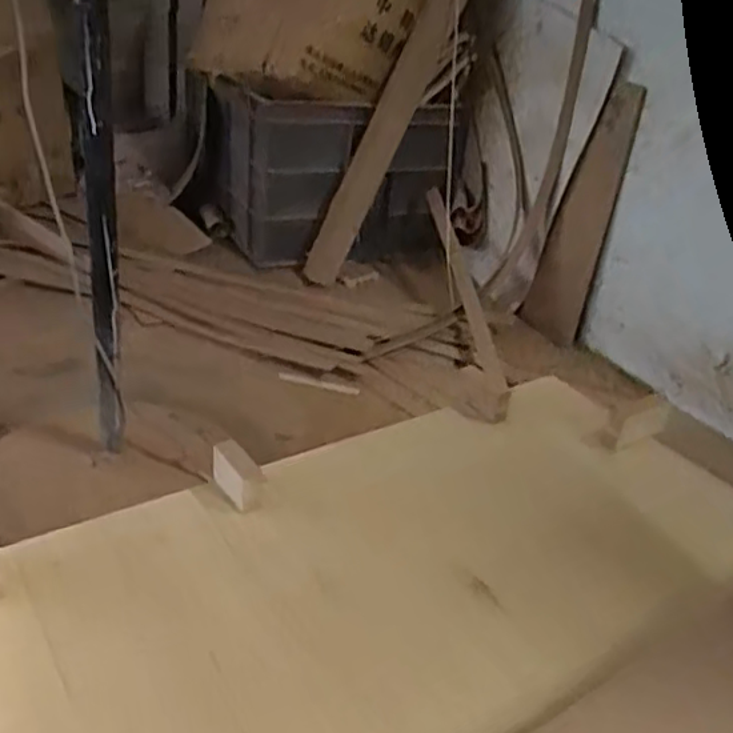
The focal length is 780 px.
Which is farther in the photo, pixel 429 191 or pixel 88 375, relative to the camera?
pixel 429 191

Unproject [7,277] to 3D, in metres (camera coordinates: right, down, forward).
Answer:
(-0.837, -0.206, 1.807)

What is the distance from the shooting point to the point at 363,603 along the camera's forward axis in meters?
0.469

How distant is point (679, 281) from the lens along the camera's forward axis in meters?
1.758

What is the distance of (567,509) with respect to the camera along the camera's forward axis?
1.834 ft

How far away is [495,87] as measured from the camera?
2122 millimetres

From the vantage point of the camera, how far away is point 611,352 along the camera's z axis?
1.885 m

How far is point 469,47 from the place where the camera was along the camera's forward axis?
82.34 inches

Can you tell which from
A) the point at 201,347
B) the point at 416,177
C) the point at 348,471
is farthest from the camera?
the point at 416,177

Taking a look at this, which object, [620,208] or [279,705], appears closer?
[279,705]

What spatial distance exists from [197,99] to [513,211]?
1.125m

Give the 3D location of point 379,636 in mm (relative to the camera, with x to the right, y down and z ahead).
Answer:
(7, 156, 449)

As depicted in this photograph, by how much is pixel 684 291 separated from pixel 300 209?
105.3 centimetres

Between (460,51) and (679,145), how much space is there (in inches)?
29.33

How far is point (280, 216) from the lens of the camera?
222.5 cm

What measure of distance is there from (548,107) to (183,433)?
1.275m

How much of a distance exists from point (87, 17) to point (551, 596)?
2.755 ft

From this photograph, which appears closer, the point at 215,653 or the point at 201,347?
the point at 215,653

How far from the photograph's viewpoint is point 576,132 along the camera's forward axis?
181.9 centimetres

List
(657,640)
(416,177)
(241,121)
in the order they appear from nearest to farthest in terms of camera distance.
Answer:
1. (657,640)
2. (416,177)
3. (241,121)

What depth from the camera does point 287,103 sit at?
1.997m

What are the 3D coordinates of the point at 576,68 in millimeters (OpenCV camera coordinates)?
(492, -698, 1819)

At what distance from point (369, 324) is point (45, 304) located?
2.454 ft
